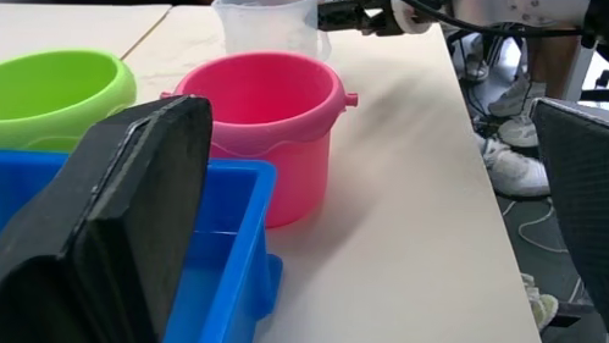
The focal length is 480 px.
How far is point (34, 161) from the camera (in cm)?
27.1
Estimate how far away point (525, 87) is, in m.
1.412
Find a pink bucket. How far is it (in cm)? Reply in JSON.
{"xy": [277, 101], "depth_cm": 36.1}
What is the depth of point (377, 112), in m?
0.437
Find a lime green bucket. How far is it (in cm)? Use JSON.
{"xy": [36, 101], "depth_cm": 35.4}
